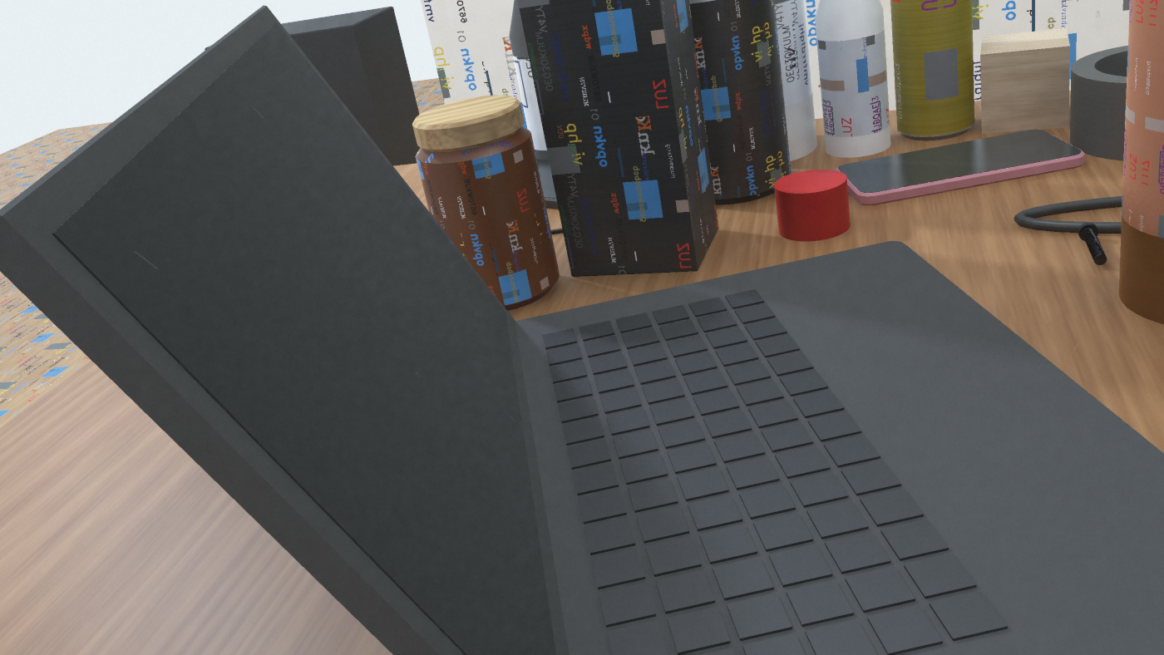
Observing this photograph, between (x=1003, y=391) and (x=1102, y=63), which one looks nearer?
(x=1003, y=391)

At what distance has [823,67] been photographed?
73.1 cm

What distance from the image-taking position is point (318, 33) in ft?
10.02

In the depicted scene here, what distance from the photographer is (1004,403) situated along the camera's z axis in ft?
1.33

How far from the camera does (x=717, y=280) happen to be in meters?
0.56

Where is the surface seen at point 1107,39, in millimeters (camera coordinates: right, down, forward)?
(521, -286, 1048)

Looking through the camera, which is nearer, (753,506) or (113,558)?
(753,506)

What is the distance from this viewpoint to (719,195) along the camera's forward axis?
69.4 centimetres

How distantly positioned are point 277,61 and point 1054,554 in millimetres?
345

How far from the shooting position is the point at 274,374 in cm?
25.3

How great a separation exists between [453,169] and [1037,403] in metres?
0.31

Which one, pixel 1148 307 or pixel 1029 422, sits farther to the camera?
pixel 1148 307

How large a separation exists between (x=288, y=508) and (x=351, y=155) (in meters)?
0.26

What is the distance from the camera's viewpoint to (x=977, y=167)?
0.66 metres

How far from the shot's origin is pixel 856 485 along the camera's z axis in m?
0.37

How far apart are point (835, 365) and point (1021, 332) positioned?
9.3 centimetres

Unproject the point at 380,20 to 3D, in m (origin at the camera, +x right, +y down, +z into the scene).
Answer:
(-0.609, -0.928, 3.191)
